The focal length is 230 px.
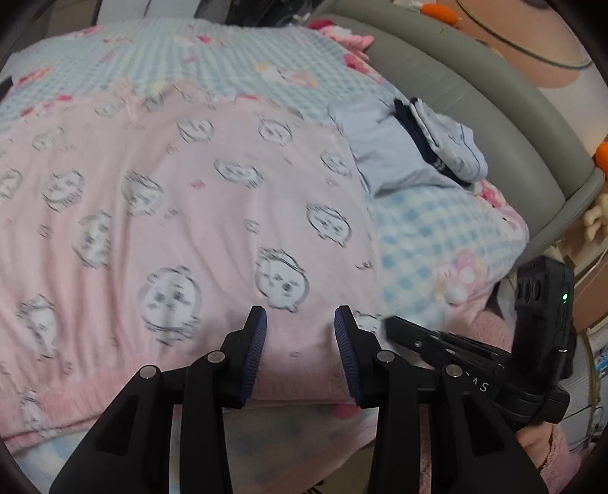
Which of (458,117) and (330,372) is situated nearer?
(330,372)

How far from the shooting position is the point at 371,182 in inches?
11.14

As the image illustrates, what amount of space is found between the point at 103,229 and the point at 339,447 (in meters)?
0.219

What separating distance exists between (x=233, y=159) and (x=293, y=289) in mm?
136

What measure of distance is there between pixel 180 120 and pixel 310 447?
1.040ft

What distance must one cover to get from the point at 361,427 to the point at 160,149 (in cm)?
28.8

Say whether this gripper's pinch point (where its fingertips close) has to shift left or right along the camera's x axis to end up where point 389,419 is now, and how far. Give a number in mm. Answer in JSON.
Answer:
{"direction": "right", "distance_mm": 23}

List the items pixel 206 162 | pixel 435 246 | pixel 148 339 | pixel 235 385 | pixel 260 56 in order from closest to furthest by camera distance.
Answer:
1. pixel 235 385
2. pixel 148 339
3. pixel 206 162
4. pixel 435 246
5. pixel 260 56

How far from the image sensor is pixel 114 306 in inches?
3.91

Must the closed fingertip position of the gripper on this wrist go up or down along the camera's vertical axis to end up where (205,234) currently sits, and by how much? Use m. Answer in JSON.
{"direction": "up", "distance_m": 0.046}

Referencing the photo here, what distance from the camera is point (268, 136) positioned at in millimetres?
249

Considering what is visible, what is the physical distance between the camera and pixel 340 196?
22.9 cm

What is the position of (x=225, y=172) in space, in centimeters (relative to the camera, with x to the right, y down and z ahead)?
(-6.3, -6.8, 18.7)

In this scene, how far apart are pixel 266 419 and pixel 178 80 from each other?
16.31 inches

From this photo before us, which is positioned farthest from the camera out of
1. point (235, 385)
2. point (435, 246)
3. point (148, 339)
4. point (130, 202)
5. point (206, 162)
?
point (435, 246)

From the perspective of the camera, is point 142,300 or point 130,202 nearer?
point 142,300

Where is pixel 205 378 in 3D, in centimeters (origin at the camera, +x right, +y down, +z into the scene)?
(-3.2, 4.3, 6.6)

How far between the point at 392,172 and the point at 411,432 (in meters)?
0.298

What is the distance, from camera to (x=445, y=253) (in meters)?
0.260

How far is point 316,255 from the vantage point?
6.89 inches

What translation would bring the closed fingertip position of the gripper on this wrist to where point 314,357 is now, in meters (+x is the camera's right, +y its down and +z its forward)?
(0.010, 0.032, 0.007)

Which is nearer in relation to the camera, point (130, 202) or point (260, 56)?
point (130, 202)

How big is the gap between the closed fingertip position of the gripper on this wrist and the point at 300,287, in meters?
0.030

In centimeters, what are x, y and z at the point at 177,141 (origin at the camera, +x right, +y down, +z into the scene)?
(-11.8, -10.7, 18.8)

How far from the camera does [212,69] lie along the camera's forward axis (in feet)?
1.072

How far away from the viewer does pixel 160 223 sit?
13.7 centimetres

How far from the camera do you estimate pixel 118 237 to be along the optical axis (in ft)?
0.390
